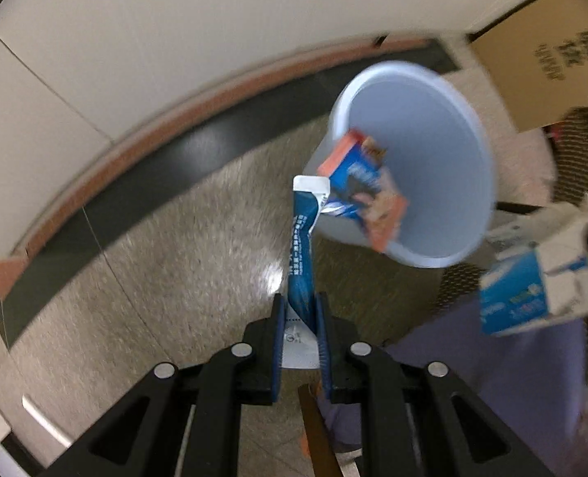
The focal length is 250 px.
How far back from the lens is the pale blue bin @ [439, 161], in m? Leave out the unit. 0.340
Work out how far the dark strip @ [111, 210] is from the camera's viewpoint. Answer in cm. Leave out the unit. 40.3
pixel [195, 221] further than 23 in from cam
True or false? False
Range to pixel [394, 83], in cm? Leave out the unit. 25.0
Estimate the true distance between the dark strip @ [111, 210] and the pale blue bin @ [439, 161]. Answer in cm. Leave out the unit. 59.8
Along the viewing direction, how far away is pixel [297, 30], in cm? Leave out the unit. 31.9
